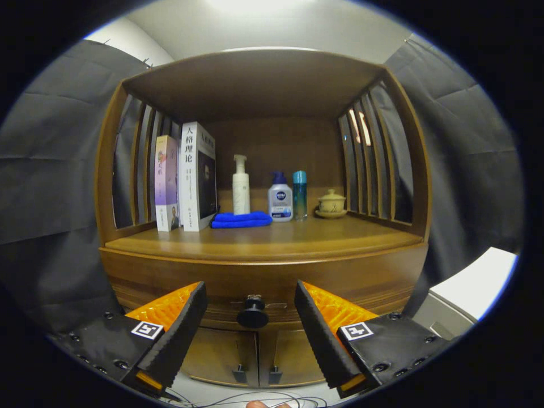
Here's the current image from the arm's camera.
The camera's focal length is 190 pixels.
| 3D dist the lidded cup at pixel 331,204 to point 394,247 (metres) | 0.268 |
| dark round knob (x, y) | 252,317 |
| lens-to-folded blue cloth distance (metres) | 0.409 |
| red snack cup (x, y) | red snack cup not visible |
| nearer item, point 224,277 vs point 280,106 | point 224,277 |
